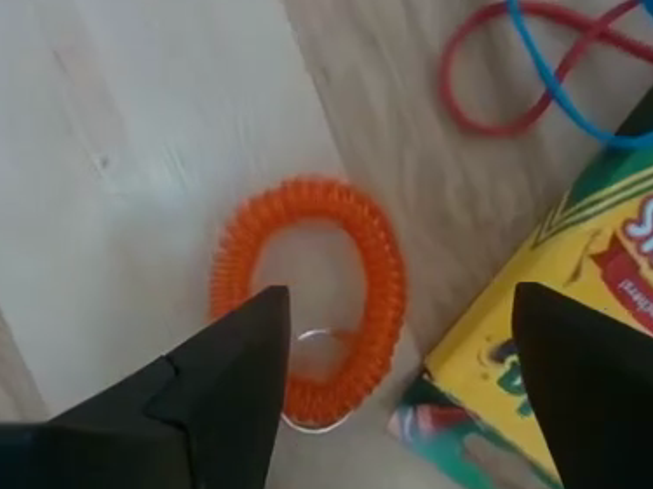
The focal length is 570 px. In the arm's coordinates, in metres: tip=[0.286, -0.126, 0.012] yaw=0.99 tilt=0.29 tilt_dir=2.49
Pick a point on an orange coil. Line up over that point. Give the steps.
Orange coil: pixel (309, 197)
Going straight down, the gripper lands at: (399, 288)
Offset right in the picture ≈ -0.020 m
Offset up in the picture ≈ 0.022 m
Picture right, in the arm's axes = (cos(yaw), sin(yaw)) = (cos(0.99), sin(0.99)) = (0.549, 0.836)
Picture up, in the arm's axes = (-sin(yaw), cos(yaw)) = (-0.836, 0.549)
Move = offset right * picture right + offset up * picture up = -0.020 * (0.549, 0.836) + 0.022 * (-0.836, 0.549) = (-0.029, -0.005) m
Goal = tip + move = (0.286, -0.126) + (-0.029, -0.005) = (0.257, -0.131) m
Distance to move = sqrt((-0.029)^2 + (-0.005)^2) = 0.029 m
Lined up already (within 0.02 m)? 0.029 >= 0.02, so no
